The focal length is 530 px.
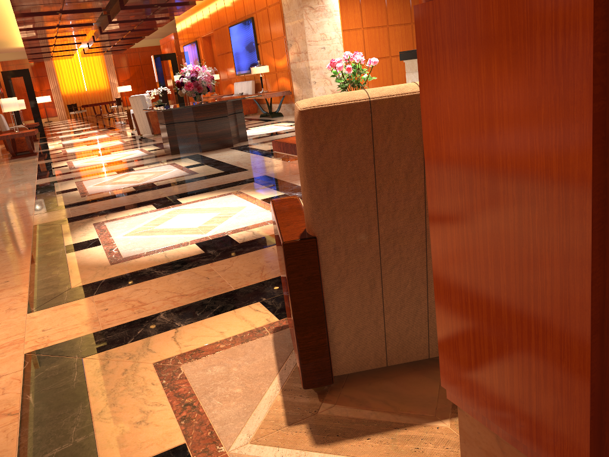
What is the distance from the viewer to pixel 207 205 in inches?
183

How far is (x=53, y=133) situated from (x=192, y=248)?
17748 mm

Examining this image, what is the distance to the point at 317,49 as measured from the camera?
12088mm

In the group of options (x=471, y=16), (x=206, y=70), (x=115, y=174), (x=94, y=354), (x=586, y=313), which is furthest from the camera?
(x=206, y=70)

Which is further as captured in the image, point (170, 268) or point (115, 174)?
point (115, 174)

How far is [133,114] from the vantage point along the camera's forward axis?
1249 cm

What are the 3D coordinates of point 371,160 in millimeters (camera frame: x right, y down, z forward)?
(188, -132, 1480)

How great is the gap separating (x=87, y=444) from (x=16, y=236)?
132 inches

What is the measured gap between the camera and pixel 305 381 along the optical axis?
1703 millimetres

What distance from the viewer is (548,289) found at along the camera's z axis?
78 centimetres

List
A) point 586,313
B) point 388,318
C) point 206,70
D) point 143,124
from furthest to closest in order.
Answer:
point 143,124
point 206,70
point 388,318
point 586,313

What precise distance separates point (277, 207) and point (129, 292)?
142 centimetres

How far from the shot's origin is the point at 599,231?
0.70 metres

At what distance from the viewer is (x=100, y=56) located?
106ft

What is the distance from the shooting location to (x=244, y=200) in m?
4.66

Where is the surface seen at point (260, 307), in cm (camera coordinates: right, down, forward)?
(-20, 47, 247)

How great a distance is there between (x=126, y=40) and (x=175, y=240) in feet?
72.7

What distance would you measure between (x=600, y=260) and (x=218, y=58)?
707 inches

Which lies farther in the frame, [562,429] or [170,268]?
[170,268]

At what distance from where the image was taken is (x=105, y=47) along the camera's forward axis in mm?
25143

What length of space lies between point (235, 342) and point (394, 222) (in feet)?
3.16

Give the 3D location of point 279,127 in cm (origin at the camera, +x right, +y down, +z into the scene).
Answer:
(-51, -162, 1060)

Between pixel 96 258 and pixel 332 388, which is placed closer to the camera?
pixel 332 388
